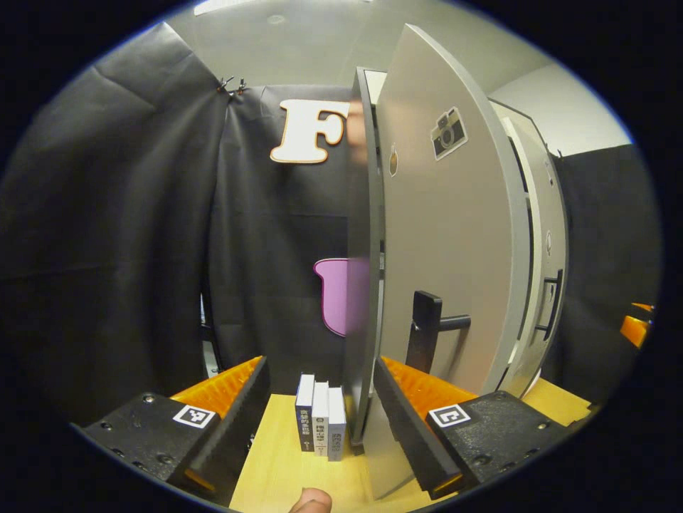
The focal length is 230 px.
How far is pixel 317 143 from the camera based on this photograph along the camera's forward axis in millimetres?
625

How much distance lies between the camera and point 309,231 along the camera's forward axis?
664mm

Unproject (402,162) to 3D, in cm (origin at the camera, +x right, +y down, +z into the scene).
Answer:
(8.0, -13.5, 26.1)

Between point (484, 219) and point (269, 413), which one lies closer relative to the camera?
point (484, 219)

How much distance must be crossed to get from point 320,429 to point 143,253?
573 millimetres

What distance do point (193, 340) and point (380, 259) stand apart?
0.533 m

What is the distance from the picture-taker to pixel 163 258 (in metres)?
0.387

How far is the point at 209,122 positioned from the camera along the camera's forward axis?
19.35 inches

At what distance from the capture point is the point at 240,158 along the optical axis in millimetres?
608

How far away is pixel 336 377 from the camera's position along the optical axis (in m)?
0.697

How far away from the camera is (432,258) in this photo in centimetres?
20.5

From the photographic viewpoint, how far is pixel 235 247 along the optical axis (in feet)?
2.003

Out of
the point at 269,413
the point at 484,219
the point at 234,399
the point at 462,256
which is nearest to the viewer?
the point at 234,399

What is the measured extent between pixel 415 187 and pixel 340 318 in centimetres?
55.1

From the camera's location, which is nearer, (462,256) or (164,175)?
(462,256)

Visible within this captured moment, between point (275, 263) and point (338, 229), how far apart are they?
219 millimetres

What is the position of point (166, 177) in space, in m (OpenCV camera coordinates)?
(-0.388, -0.206, 0.370)

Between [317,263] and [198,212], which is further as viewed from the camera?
[317,263]

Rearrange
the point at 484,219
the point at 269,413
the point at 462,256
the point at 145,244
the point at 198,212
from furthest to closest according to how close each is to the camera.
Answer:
the point at 269,413, the point at 198,212, the point at 145,244, the point at 462,256, the point at 484,219

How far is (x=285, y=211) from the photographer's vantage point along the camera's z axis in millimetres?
652

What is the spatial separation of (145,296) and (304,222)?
48.3 cm

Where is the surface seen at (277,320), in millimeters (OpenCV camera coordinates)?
(-195, 228, 660)

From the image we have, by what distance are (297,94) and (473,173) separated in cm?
79.0
